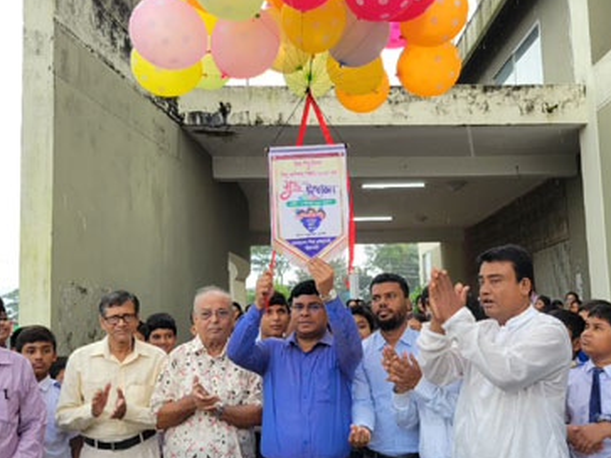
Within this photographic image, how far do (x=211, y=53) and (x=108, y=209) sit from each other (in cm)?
227

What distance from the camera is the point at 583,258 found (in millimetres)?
9702

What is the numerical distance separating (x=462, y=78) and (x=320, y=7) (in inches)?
477

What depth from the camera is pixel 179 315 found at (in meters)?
7.47

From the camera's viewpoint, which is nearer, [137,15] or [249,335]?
[249,335]

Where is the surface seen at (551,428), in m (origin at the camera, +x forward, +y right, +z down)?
(2.40, 0.90, 0.73)

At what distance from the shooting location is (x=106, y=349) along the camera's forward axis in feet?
11.8

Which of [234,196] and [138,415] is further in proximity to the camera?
[234,196]

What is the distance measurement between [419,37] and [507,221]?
32.5 ft

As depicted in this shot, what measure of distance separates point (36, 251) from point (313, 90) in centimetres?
234

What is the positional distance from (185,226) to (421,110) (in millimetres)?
3073

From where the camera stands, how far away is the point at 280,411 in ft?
10.4

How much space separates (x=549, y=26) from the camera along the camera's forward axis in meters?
10.2

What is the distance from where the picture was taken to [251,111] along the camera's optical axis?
7725mm

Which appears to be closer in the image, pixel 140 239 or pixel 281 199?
pixel 281 199

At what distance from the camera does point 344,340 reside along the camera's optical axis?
124 inches

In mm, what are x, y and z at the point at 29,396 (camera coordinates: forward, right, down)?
(3180, -1285, 783)

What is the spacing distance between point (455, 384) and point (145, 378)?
161 centimetres

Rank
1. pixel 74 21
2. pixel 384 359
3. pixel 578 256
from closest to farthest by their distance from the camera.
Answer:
pixel 384 359, pixel 74 21, pixel 578 256

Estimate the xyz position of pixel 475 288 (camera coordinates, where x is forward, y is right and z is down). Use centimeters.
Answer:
(1431, 366, 129)

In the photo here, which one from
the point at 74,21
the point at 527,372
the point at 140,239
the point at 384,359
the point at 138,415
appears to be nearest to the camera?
the point at 527,372

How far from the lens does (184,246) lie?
7.84 metres

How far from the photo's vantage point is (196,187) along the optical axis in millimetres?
8463
